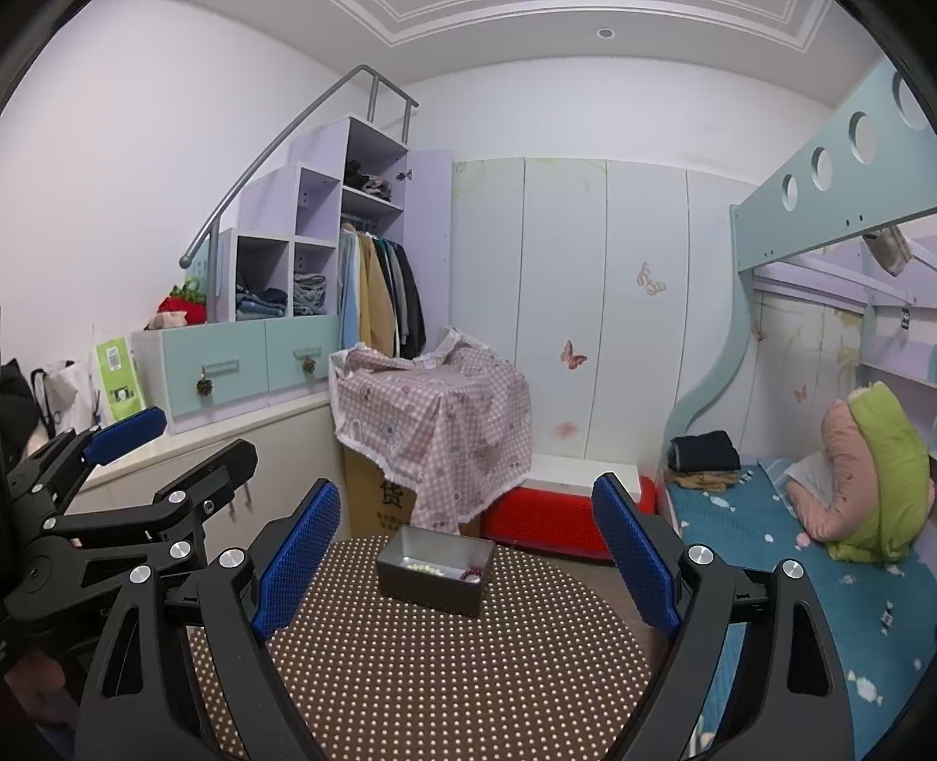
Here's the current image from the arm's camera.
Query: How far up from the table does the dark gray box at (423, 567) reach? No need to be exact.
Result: 3 inches.
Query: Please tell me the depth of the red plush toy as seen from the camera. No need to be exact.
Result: 36 inches.
